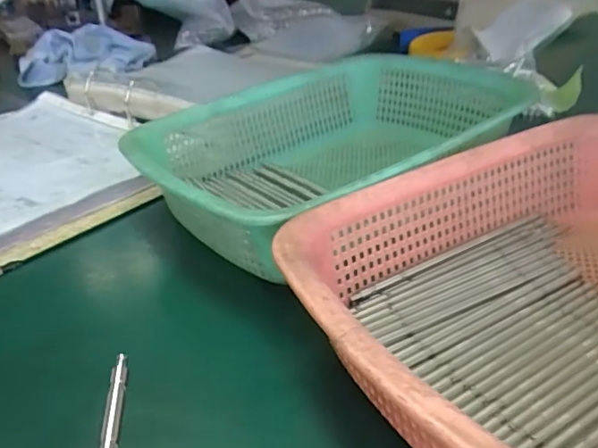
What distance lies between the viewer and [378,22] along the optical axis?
882 millimetres

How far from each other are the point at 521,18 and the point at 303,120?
325 millimetres

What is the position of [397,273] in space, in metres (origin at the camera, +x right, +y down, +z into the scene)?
(0.061, 0.031, 0.338)

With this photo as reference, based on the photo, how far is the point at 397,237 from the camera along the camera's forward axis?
1.083 ft

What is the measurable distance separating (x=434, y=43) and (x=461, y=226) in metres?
0.43

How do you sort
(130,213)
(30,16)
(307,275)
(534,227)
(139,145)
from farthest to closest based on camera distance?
(30,16) > (130,213) > (139,145) > (534,227) > (307,275)

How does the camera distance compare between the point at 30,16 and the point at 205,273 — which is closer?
the point at 205,273

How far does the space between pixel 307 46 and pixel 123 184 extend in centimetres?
57.4

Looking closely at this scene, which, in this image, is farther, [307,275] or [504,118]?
[504,118]

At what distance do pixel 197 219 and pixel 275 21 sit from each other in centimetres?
73.5

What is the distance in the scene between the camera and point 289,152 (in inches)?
20.66

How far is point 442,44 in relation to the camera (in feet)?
2.31

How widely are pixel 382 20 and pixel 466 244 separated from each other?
0.63 metres

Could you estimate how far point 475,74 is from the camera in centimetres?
46.9

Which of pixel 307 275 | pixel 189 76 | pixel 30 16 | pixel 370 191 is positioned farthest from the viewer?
pixel 30 16

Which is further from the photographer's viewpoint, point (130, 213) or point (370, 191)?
point (130, 213)

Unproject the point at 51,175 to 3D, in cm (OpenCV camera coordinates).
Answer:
(-23.6, -4.6, 51.6)

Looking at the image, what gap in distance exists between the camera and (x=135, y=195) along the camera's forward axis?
19.32 inches

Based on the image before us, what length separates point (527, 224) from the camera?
373 millimetres

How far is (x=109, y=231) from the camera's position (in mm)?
453

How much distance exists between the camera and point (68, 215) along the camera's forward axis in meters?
0.46

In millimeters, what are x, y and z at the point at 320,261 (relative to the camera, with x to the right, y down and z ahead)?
(12, 20, 295)

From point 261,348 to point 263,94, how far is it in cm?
27.3
